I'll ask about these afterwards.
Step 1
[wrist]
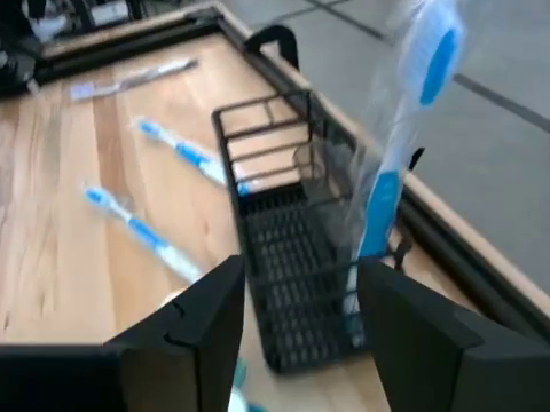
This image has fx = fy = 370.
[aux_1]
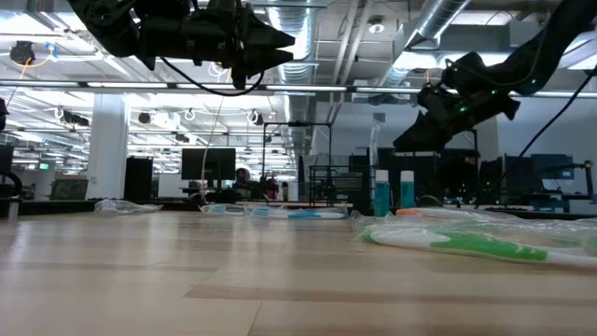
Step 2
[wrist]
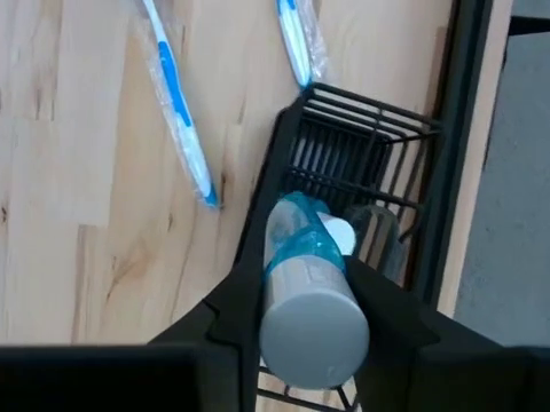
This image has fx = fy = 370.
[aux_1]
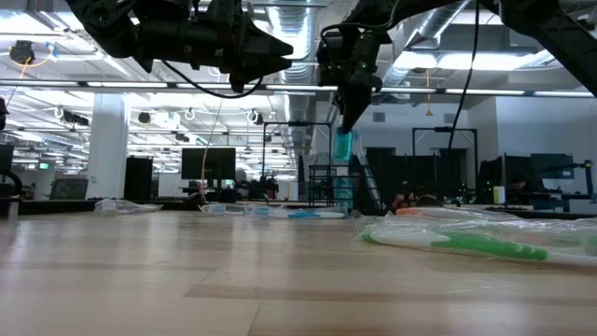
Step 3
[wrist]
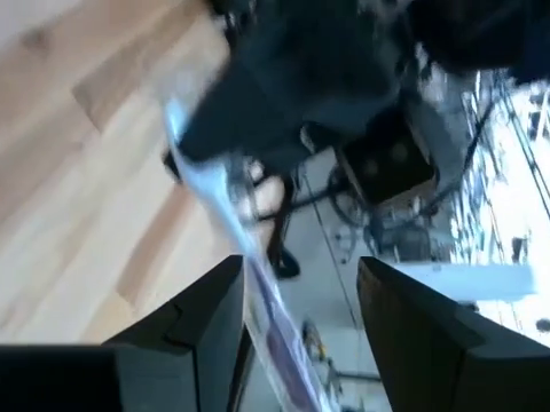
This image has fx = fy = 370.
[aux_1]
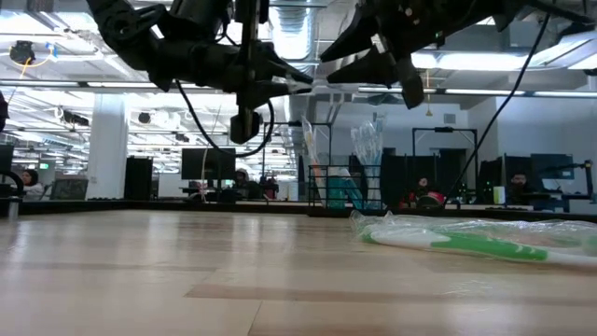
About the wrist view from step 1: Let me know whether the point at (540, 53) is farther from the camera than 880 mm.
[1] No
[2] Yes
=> 2
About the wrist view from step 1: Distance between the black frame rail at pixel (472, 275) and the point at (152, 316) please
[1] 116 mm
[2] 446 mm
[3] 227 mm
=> 3
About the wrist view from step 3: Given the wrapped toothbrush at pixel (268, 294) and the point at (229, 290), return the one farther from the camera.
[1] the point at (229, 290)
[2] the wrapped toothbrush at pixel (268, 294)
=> 2
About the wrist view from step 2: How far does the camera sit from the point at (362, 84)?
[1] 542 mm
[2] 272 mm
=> 2
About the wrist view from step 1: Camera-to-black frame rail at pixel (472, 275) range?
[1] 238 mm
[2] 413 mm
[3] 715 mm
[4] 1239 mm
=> 1
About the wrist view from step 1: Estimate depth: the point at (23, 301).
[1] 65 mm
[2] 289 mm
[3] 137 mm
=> 2
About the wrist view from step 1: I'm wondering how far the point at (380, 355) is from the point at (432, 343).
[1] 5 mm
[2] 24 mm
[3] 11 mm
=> 2
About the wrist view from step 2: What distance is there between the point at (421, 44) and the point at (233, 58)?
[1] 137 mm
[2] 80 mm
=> 1
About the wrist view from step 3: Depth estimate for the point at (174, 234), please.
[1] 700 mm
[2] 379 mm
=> 2
